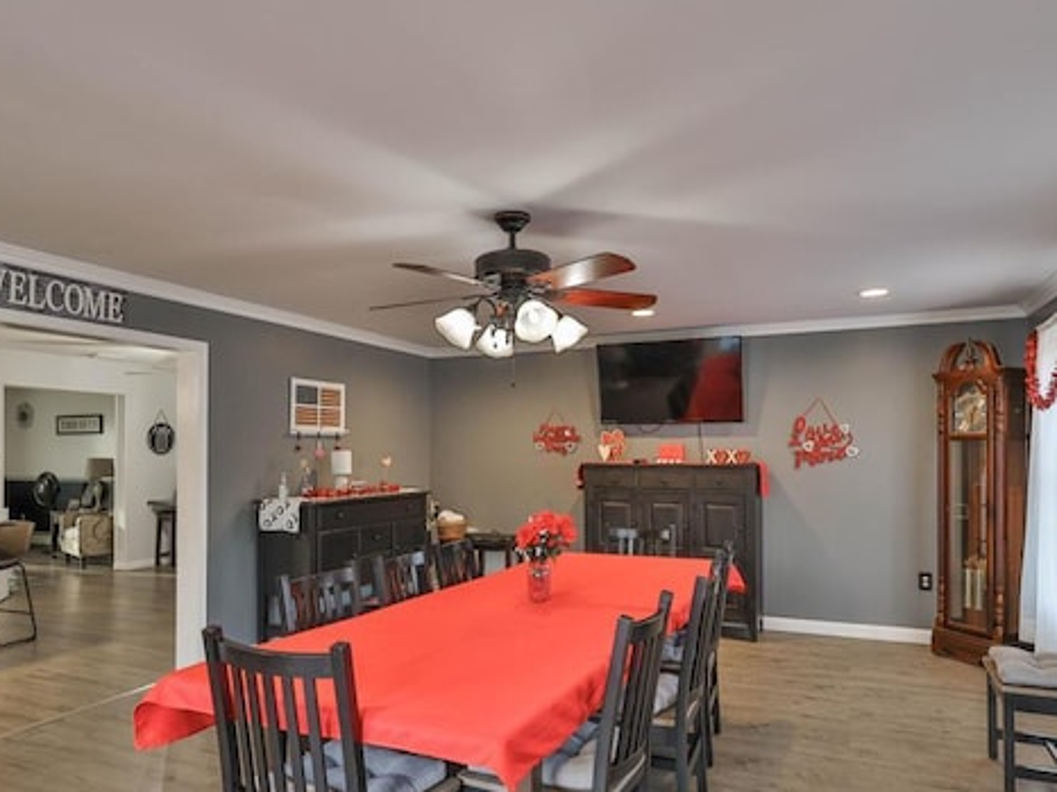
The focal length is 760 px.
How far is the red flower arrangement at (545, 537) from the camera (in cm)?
328.3
